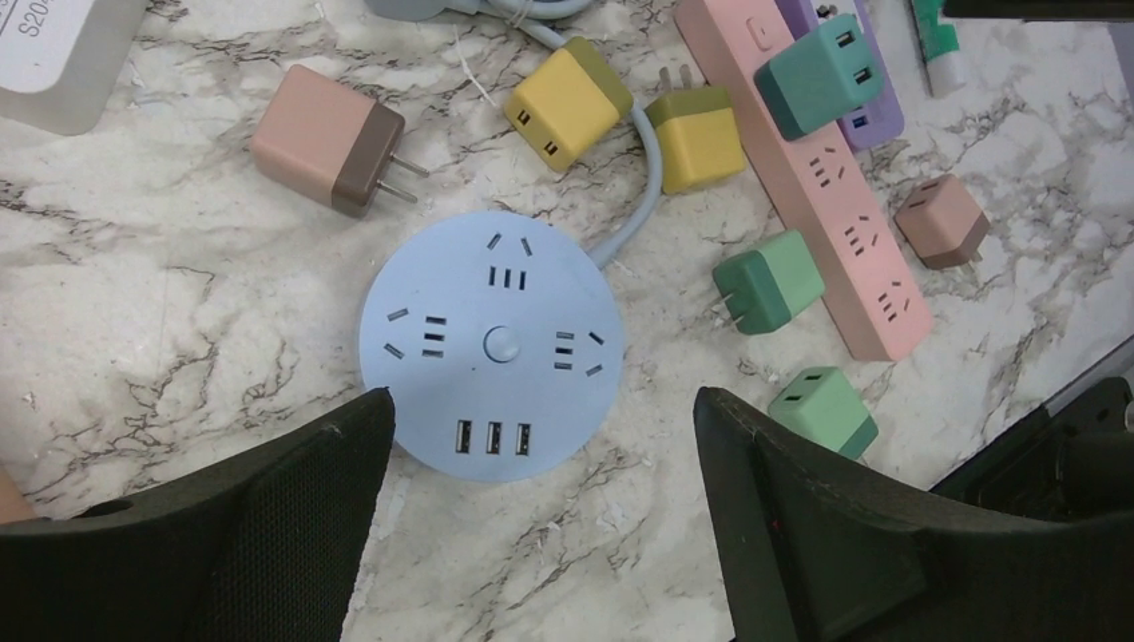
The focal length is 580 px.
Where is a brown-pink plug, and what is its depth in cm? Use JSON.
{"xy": [943, 221], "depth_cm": 34.6}
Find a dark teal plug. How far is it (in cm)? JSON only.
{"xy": [820, 79], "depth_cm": 26.3}
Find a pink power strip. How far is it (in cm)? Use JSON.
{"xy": [734, 30], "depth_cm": 29.2}
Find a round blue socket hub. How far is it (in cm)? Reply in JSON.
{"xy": [490, 333], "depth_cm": 22.7}
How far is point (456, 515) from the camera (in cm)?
24.5
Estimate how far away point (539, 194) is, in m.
0.273
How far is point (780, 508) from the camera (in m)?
0.093
